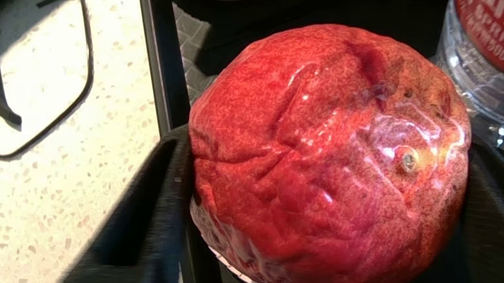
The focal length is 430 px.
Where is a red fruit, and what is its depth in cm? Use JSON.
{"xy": [330, 128], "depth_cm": 8.5}
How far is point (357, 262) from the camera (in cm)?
8.5
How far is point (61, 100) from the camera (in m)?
0.221
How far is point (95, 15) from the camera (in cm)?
23.0
